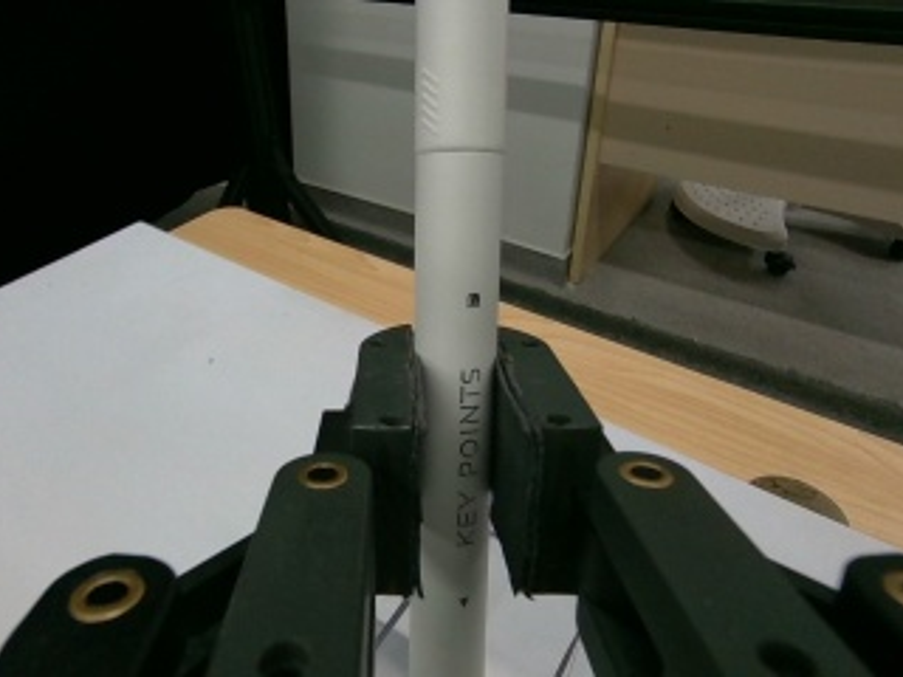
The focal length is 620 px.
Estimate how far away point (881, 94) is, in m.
1.016
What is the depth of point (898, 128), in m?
1.030
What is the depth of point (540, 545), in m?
0.078
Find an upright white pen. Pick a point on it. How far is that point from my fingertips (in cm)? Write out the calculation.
Where the fingertips would meet: pixel (445, 373), depth ≈ 11.2 cm
Upright white pen: pixel (458, 283), depth ≈ 8.9 cm
Ahead = object depth - fingertip depth = 8.9 - 11.2 = -2.3 cm
Right of the fingertips ≈ 0.0 cm
Down from the fingertips ≈ -1.4 cm
Total distance = √(ahead² + right² + down²) = √((-2.3)² + 0.0² + (-1.4)²) = 2.7 cm
